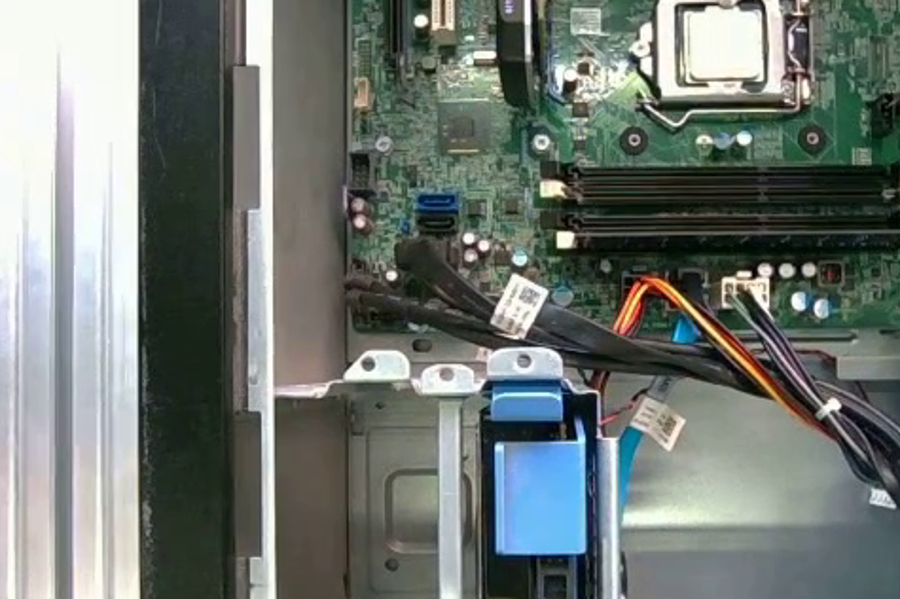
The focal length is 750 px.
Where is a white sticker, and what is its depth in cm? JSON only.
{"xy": [523, 298], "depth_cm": 24.3}
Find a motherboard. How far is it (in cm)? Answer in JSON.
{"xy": [612, 90], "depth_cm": 31.6}
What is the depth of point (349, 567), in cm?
32.4
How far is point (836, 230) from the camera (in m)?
0.294
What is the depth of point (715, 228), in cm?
29.9
